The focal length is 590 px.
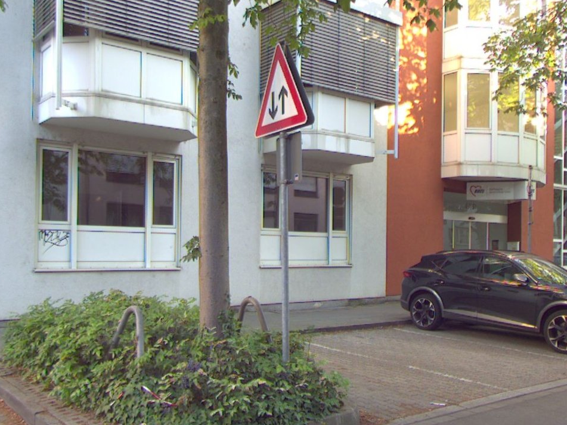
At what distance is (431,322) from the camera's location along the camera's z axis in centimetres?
1129

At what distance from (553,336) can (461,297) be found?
1.70m

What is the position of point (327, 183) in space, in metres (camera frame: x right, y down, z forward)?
(1.03, -0.66, 13.95)

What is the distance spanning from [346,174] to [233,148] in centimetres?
339

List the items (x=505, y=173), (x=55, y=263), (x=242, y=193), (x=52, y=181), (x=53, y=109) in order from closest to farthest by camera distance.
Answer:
(x=53, y=109), (x=55, y=263), (x=242, y=193), (x=52, y=181), (x=505, y=173)

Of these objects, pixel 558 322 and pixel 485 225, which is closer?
pixel 558 322

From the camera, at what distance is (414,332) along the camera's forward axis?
10.5 metres

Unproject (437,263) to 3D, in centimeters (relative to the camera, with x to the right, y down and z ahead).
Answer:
(296, 96, 1144)

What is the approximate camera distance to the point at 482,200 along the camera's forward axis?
20788 mm

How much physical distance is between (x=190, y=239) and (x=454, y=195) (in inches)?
686

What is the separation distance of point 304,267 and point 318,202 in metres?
3.37

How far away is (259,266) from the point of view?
12.5m

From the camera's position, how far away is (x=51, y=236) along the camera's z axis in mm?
9859

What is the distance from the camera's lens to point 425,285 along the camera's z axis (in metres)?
11.4

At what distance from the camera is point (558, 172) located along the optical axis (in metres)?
21.8

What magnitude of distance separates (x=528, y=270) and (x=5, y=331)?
26.4 ft

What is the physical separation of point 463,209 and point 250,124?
47.3 feet

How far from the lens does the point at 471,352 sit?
28.4 feet

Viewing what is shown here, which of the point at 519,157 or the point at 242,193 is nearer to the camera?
the point at 242,193

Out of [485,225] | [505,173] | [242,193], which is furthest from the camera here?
[485,225]

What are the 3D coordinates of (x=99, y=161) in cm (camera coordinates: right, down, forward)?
(-456, -121, 1444)

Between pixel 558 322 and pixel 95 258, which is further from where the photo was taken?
pixel 95 258

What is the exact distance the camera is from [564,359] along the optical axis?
841cm
